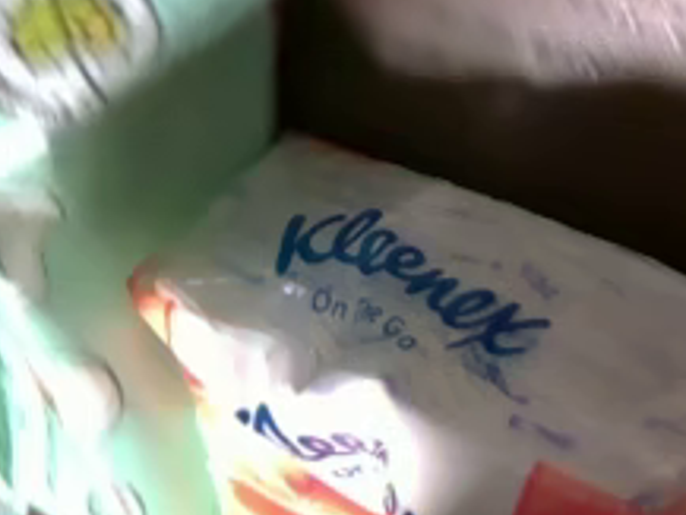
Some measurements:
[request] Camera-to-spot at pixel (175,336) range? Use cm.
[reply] approximately 8.8 centimetres
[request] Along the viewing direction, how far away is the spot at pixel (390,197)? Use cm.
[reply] approximately 9.2 centimetres
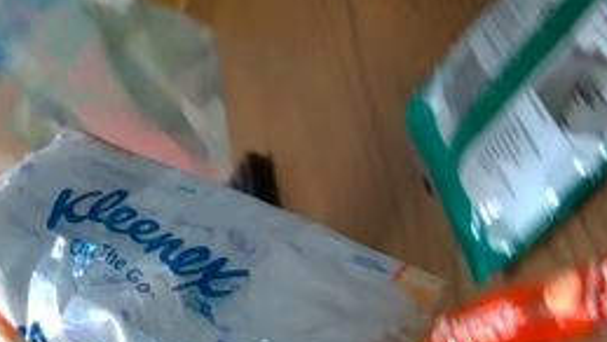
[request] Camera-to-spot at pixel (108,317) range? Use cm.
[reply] approximately 7.5 centimetres
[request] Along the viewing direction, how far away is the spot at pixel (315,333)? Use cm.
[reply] approximately 7.6 centimetres
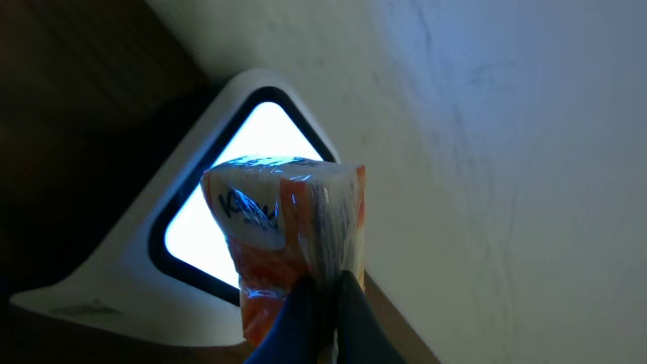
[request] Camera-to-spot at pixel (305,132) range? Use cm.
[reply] approximately 16.0 centimetres
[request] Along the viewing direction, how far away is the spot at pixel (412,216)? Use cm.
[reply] approximately 29.4 centimetres
